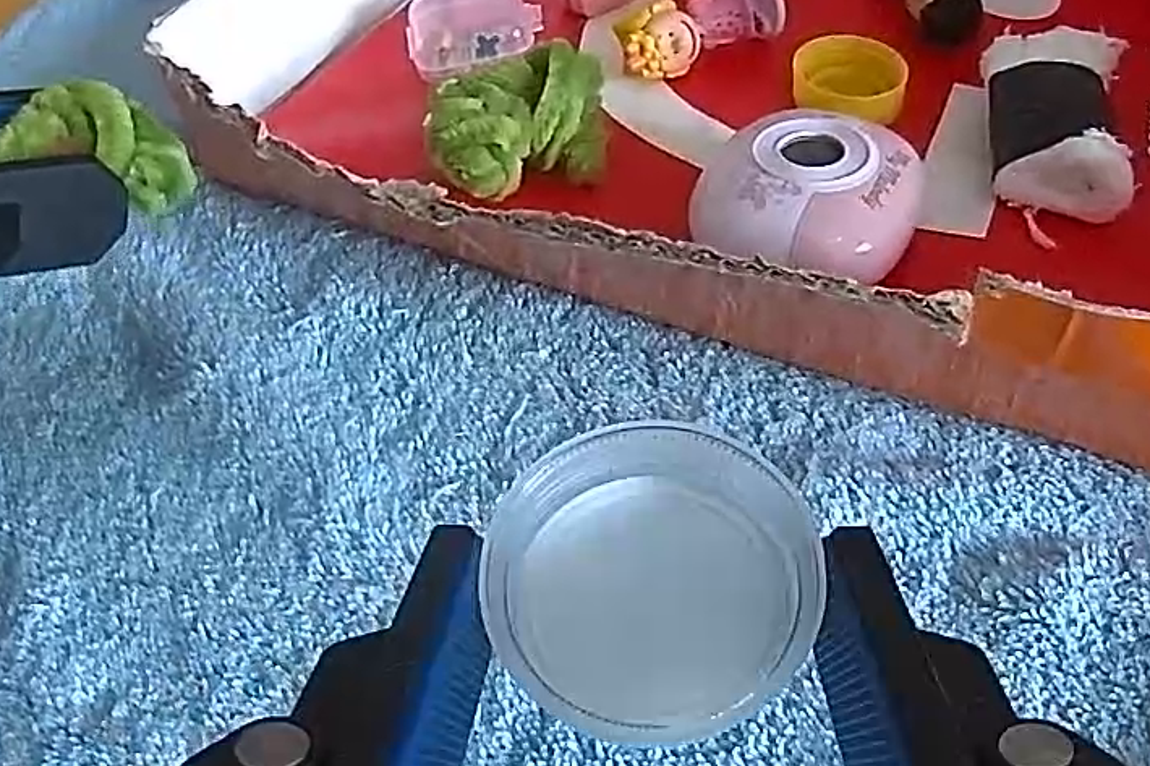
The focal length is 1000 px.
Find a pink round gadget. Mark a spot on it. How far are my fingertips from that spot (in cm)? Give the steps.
Where the fingertips would meet: at (657, 582), depth ~ 12.9 cm
Pink round gadget: at (818, 193), depth ~ 19.6 cm
Forward = object depth - fingertip depth = 19.6 - 12.9 = 6.7 cm
Right of the fingertips ~ 3.3 cm
Down from the fingertips ~ -5.9 cm
Distance = sqrt(forward**2 + right**2 + down**2) = sqrt(6.7**2 + 3.3**2 + (-5.9)**2) = 9.5 cm
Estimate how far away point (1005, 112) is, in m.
0.23
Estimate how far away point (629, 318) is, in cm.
21.6
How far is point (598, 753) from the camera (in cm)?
15.4
